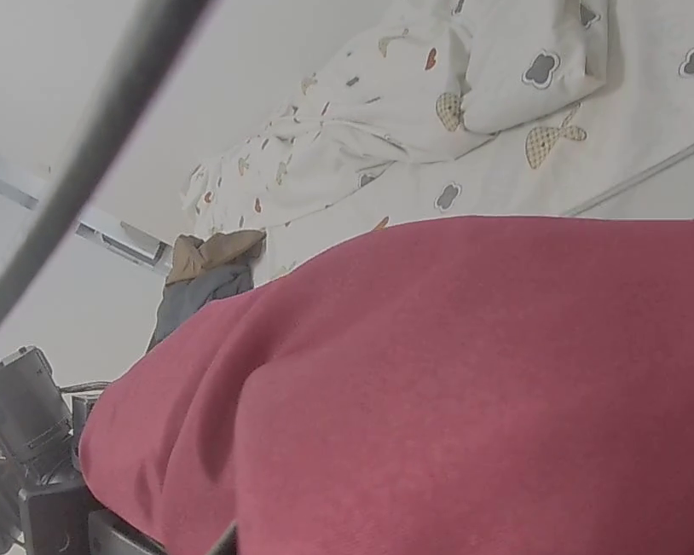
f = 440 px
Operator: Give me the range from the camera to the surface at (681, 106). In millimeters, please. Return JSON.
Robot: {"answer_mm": 320}
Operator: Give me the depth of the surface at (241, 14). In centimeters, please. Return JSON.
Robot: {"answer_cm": 111.2}
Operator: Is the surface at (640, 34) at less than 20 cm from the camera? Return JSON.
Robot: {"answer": false}
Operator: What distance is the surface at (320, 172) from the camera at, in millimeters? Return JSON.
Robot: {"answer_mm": 862}
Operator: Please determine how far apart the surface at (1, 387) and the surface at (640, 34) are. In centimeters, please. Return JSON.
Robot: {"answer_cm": 64.0}
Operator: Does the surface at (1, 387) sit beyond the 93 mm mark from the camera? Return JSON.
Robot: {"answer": true}
